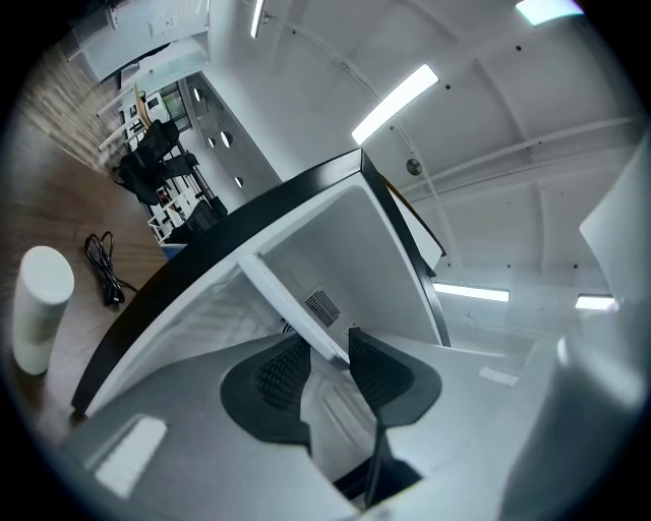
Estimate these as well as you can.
(1) Who is nearer to the camera, the spot at (300, 153) or the spot at (441, 222)?
A) the spot at (441, 222) B) the spot at (300, 153)
Solution: A
(2) What distance is the spot at (273, 262) from the camera at?
A) 0.64 m B) 0.29 m C) 0.96 m D) 0.43 m
Solution: B
(3) farther from camera: the spot at (260, 353) than the spot at (220, 146)?
A) No B) Yes
Solution: A
(4) the depth at the spot at (202, 169)?
A) 1.26 m B) 12.16 m C) 2.69 m D) 5.72 m
Solution: C
(5) What's the depth of the spot at (338, 150) in this frame?
A) 2.56 m B) 1.30 m C) 0.66 m D) 0.34 m
Solution: A
(6) How far apart are the spot at (338, 150) and the spot at (220, 146) in real space, point to point?
A) 1.30 m B) 2.81 m
Solution: B
